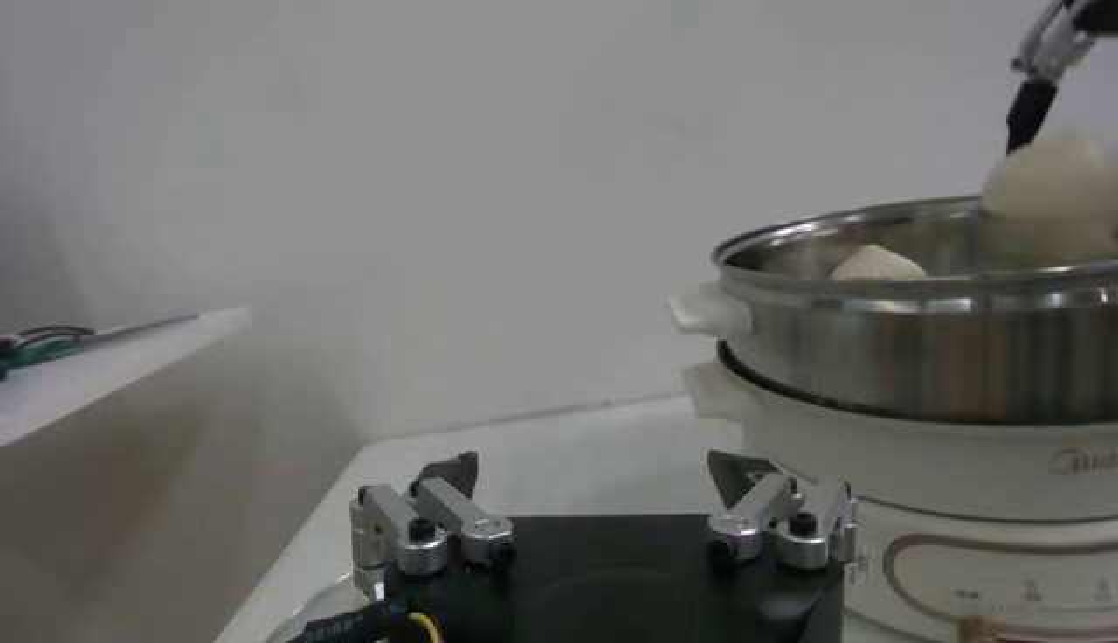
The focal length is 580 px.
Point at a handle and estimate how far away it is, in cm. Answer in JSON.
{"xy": [711, 313], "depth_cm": 36.2}
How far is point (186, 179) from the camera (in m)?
0.67
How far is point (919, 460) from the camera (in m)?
0.29
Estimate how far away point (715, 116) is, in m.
0.64
